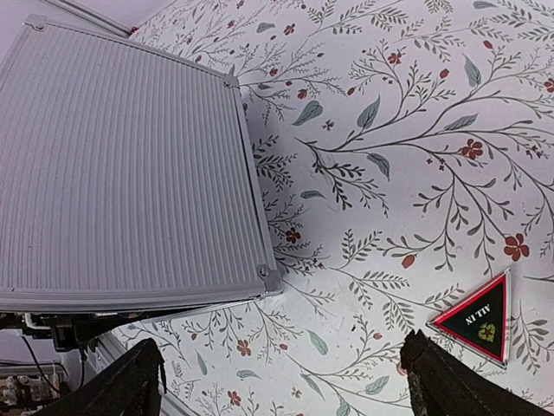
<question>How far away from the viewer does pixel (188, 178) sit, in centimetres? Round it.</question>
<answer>19</answer>
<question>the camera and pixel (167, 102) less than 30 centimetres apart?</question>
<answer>yes</answer>
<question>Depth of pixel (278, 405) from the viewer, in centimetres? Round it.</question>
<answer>23</answer>
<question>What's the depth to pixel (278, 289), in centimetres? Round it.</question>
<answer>20</answer>
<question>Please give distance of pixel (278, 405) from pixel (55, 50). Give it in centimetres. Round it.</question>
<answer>34</answer>
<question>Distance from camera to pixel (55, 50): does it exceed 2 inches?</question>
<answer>yes</answer>
